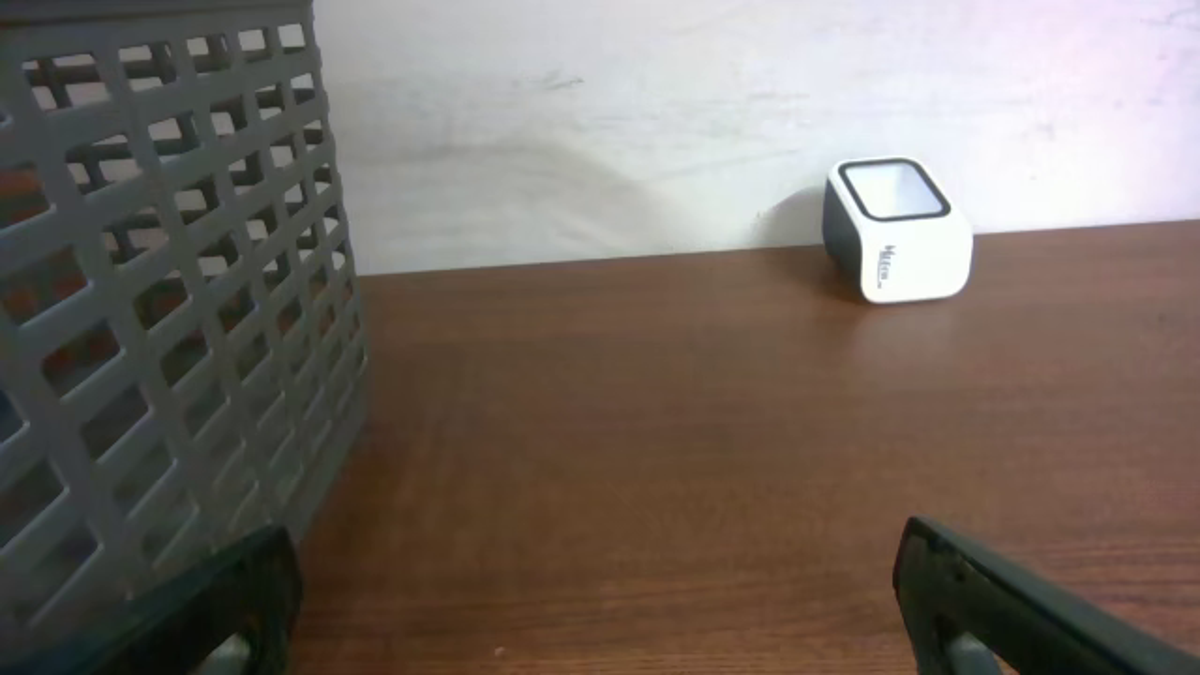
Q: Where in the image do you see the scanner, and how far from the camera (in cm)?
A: (897, 229), 48.1 cm
